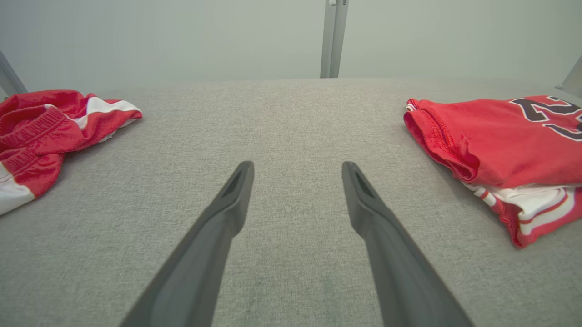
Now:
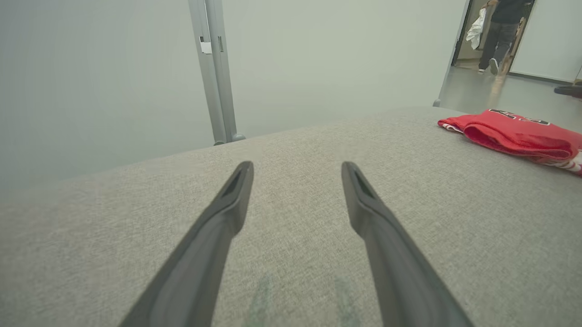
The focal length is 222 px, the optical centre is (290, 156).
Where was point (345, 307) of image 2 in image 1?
[408, 151]
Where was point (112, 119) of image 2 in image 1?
[254, 51]
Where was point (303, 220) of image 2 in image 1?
[393, 118]
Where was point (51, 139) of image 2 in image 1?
[214, 59]
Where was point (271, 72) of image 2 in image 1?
[382, 27]
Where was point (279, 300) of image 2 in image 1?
[374, 140]
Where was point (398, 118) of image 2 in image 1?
[495, 83]
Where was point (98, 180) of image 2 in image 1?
[267, 82]
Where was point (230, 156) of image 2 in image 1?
[345, 83]
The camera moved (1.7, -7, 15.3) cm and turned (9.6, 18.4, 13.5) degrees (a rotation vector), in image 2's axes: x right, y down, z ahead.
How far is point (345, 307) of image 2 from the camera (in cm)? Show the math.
Match in image 1: (408, 151)
Lens distortion: small
Corrected for the turn = (408, 151) rotated by (-9.6, -18.4, -13.5) degrees = (328, 170)
Shift in y = 170 - 307 = -137 px
Pixels from centre = 170 - 156 = 14 px
Depth = (focal length * move down - pixels from centre * move ahead) / shift = (222 * (-7) - 14 * 15.3) / (-137) = (-1554 - 214.2) / (-137) = -1768.2 / (-137) = 12.9 cm
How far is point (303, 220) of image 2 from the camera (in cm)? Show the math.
Match in image 1: (393, 118)
Lens distortion: small
Corrected for the turn = (393, 118) rotated by (-9.6, -18.4, -13.5) degrees = (308, 144)
Shift in y = 144 - 220 = -76 px
Pixels from centre = 144 - 156 = -12 px
Depth = (focal length * move down - pixels from centre * move ahead) / shift = (222 * (-7) - (-12) * 15.3) / (-76) = (-1554 - (-183.6)) / (-76) = -1370.4 / (-76) = 18.0 cm
